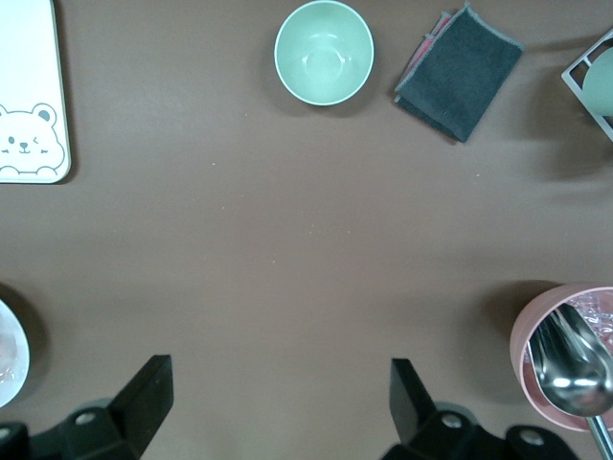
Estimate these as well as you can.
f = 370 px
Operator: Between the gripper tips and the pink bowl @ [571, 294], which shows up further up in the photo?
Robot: the pink bowl @ [571, 294]
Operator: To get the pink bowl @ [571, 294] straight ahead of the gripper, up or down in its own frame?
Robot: down
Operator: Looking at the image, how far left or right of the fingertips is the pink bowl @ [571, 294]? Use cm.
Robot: right: 33.2
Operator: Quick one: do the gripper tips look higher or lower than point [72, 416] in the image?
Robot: higher
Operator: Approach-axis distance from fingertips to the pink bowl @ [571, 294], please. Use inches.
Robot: 10.8
